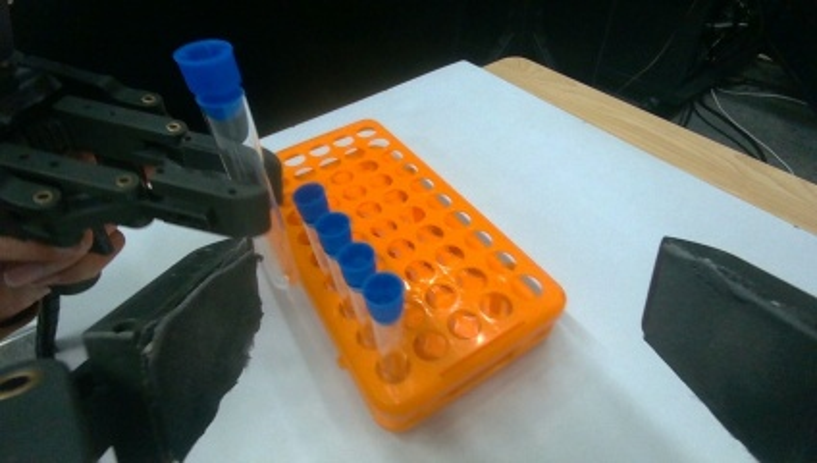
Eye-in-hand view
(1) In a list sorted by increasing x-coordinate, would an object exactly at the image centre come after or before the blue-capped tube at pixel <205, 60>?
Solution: After
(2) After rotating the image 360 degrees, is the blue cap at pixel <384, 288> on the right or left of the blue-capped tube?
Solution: Right
